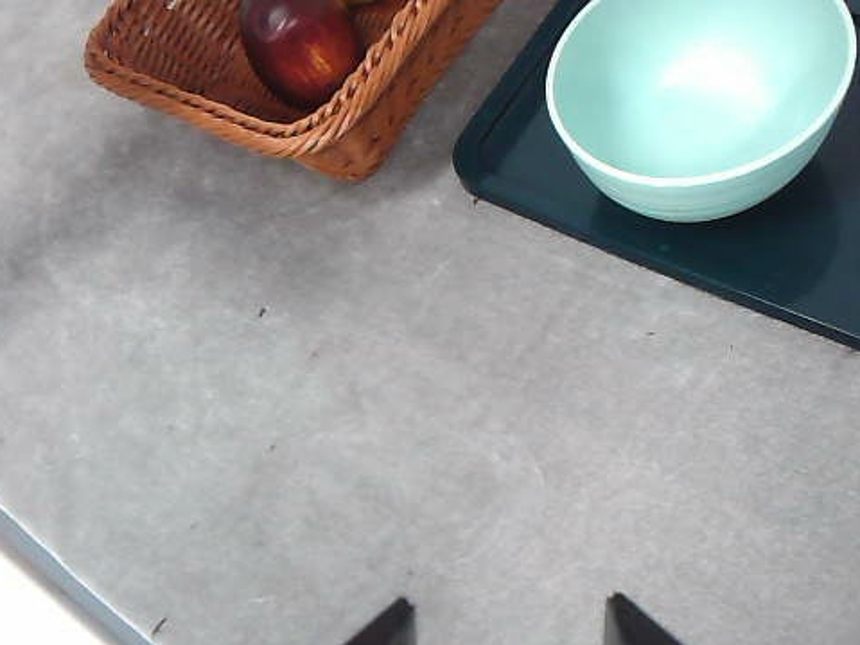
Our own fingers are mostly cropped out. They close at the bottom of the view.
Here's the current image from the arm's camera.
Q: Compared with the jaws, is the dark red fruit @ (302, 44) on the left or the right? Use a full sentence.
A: Horizontally, the dark red fruit @ (302, 44) is offset from the gripper to the left.
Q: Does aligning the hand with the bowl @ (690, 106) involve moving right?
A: Yes
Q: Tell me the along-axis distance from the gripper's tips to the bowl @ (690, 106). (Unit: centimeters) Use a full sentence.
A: In the gripper's forward direction, the gap from the tips to the bowl @ (690, 106) measures 30.3 centimeters.
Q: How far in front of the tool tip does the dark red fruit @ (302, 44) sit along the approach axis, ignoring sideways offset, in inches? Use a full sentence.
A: Along the gripper's pointing direction, the dark red fruit @ (302, 44) lies ahead of the fingertips by 13.5 inches.
